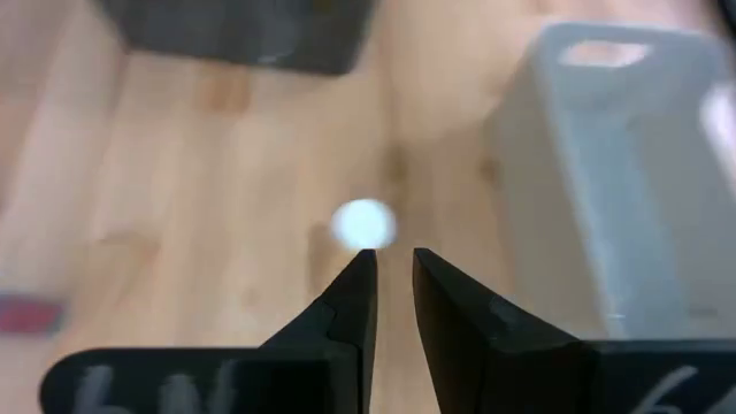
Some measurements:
From the jaws, how far left or right is the white cap at pixel 362,224, in centimeters? Answer: left: 1.2cm
How far to go forward till I'm level with the white cap at pixel 362,224, in centimeters? Answer: about 6.8cm
